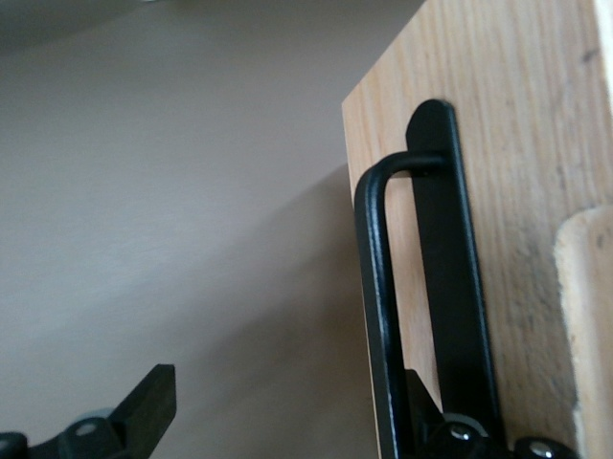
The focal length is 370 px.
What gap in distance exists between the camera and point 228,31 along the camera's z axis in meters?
0.384

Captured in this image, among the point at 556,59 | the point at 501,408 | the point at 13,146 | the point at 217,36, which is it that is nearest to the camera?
the point at 556,59

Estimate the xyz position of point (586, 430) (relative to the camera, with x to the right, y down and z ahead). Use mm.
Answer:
(71, 50, 95)

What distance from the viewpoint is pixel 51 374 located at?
1.017ft

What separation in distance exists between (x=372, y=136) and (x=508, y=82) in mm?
87

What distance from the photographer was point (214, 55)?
37.8cm

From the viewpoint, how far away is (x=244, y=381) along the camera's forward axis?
35.2cm

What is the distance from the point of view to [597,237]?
0.300 ft

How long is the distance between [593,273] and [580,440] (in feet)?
0.144

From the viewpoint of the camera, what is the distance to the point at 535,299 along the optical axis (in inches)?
4.24

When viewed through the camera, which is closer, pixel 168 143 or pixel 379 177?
pixel 379 177

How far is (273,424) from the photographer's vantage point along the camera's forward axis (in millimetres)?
355

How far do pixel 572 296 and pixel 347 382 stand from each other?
316 mm

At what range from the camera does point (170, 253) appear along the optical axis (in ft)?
1.140

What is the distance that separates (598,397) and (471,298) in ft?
0.138

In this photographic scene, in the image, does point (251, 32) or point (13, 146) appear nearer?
point (13, 146)

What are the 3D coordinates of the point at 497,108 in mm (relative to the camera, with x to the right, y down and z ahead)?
(59, -40, 116)

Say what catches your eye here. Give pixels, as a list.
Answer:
- thin black wire handle [375, 316]
